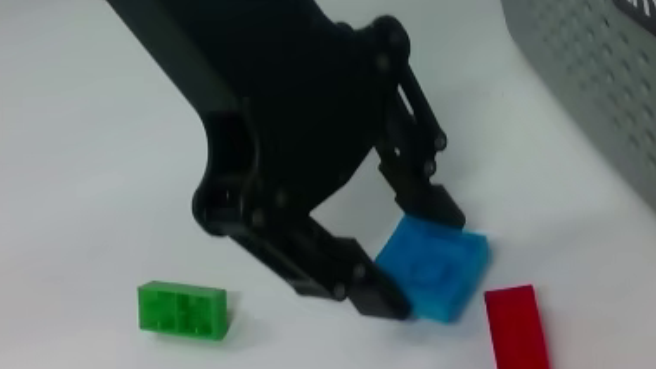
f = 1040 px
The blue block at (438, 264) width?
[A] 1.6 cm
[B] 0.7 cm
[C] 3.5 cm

[C] 3.5 cm

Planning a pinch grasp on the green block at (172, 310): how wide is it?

1.7 cm

